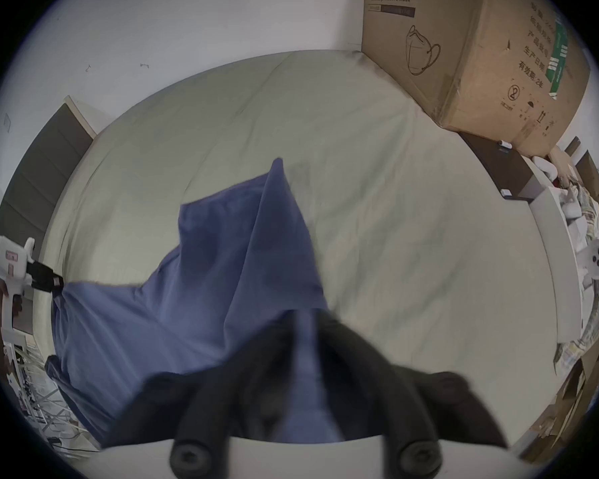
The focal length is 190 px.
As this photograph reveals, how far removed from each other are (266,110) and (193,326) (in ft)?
1.094

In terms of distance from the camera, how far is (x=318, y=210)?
0.189 metres

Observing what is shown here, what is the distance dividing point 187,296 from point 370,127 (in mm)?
317

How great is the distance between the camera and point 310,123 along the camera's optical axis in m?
0.250

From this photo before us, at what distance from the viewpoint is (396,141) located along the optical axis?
0.225 metres

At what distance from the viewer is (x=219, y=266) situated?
15.8 centimetres

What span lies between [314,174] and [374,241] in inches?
4.00

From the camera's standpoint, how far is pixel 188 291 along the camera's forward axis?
0.149 metres

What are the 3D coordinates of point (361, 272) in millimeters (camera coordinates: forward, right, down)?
(161, 55, 30)

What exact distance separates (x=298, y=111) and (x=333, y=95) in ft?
0.301

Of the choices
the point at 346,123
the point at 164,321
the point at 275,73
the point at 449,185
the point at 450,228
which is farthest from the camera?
the point at 275,73

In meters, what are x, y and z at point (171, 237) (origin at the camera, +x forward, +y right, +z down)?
(0.191, -0.150, -0.001)

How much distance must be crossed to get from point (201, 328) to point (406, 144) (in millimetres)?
329

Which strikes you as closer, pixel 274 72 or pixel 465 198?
pixel 465 198

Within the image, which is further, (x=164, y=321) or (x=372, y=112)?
(x=372, y=112)

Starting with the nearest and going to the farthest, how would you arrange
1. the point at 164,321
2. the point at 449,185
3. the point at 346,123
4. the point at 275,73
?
the point at 164,321 < the point at 449,185 < the point at 346,123 < the point at 275,73

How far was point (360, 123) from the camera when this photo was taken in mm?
245

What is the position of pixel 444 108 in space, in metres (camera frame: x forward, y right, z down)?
(0.222, 0.263, -0.236)

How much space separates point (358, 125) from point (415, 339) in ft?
0.926

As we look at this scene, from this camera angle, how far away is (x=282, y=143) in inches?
9.27

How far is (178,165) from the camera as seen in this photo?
243 millimetres

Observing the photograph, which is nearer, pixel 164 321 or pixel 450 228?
pixel 164 321

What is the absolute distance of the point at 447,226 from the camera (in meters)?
0.170
